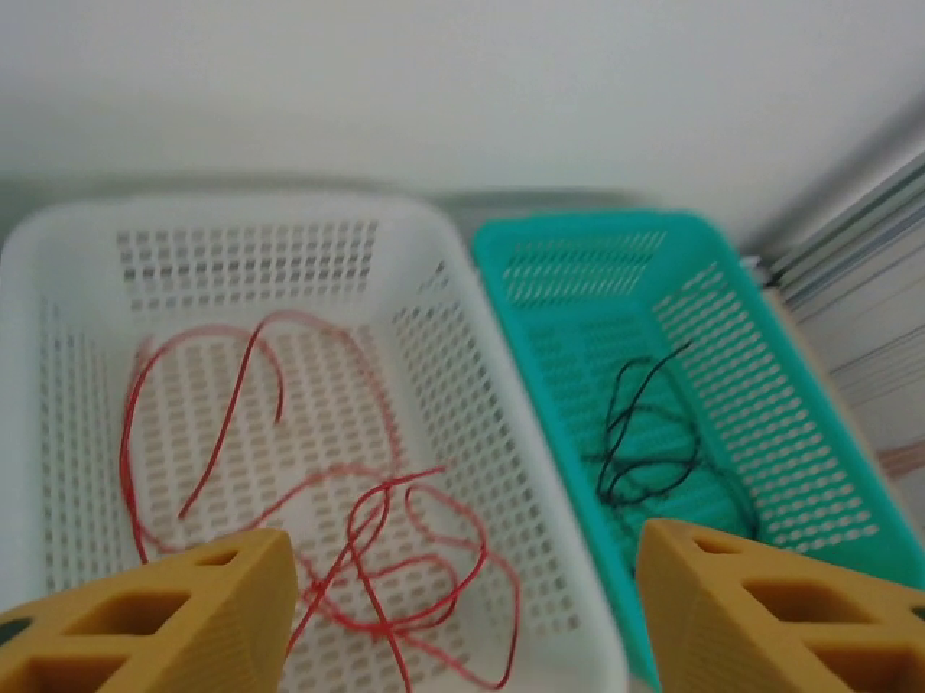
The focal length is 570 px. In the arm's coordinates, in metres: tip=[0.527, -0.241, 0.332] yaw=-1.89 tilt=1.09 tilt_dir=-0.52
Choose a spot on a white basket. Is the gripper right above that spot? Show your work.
White basket: at (101, 275)
Spot straight below the gripper: (282, 669)
Offset right in the picture ≈ -0.150 m
Offset up in the picture ≈ 0.201 m
Picture right, in the arm's axes = (cos(yaw), sin(yaw)) = (cos(-1.89), sin(-1.89)) = (-0.314, -0.949)
Picture up, in the arm's axes = (-sin(yaw), cos(yaw)) = (0.949, -0.314)
Move = offset right × picture right + offset up × picture up = -0.150 × (-0.314, -0.949) + 0.201 × (0.949, -0.314) = (0.238, 0.079) m
Goal = tip + move = (0.527, -0.241) + (0.238, 0.079) = (0.765, -0.162) m
Length of the move = √(0.238² + 0.079²) = 0.251 m
Lined up (within 0.02 m)? 0.251 ≥ 0.02, so no
